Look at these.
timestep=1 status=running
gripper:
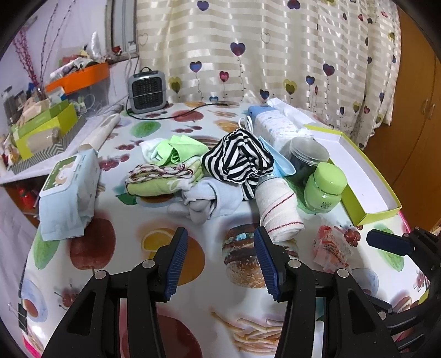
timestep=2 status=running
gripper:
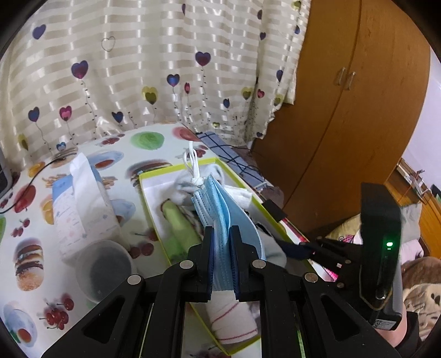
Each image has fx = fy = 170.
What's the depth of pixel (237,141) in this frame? Relative to the camera, pixel (237,141) sits at a depth of 911 millimeters.
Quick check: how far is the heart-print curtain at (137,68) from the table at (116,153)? The Euclidean distance from the heart-print curtain at (137,68) to the table at (116,153) measures 321 millimeters.
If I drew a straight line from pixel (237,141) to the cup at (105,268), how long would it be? Pixel (237,141) and the cup at (105,268) sit about 879 millimeters from each other.
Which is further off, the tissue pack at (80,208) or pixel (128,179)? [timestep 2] Between the tissue pack at (80,208) and pixel (128,179), the more distant from the lens is pixel (128,179).
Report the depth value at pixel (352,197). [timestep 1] In camera coordinates, pixel (352,197) has a depth of 212 millimeters.
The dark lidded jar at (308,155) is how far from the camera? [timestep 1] The distance between the lens and the dark lidded jar at (308,155) is 226 millimeters.
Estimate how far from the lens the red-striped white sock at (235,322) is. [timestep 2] The image puts the red-striped white sock at (235,322) at a depth of 121 millimeters.
